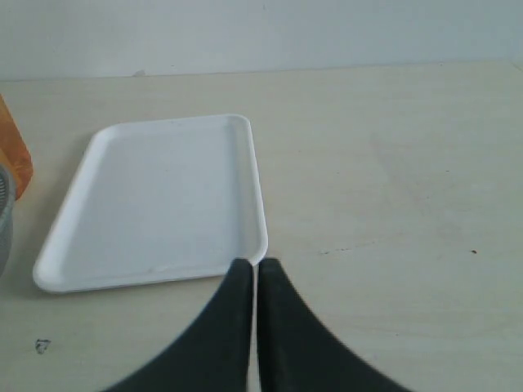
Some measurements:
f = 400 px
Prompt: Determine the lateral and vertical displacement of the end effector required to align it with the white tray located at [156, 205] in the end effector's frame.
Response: 100mm to the left, 94mm down

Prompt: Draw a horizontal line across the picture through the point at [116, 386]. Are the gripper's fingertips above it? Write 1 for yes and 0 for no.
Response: 1

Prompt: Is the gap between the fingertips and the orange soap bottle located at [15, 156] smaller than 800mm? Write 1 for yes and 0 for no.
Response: 1

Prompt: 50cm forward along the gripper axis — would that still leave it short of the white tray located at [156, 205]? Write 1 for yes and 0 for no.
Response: 0

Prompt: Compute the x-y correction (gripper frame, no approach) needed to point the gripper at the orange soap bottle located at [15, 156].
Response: 249mm to the left, 53mm down

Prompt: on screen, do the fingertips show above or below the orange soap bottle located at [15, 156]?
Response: below

